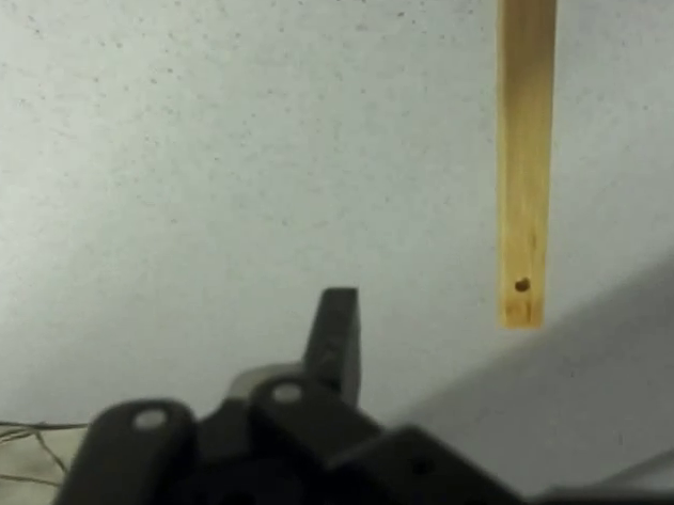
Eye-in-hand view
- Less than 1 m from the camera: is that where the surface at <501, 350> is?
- yes
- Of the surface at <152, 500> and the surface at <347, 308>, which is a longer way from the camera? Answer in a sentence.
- The surface at <347, 308>, it's more distant.
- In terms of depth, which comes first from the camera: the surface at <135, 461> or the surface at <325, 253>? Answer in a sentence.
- That would be the surface at <135, 461>.
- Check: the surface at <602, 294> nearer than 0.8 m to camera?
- yes
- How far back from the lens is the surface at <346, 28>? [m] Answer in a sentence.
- That's 0.343 m.
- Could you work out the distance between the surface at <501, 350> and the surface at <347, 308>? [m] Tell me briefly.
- Somewhere around 0.450 m.
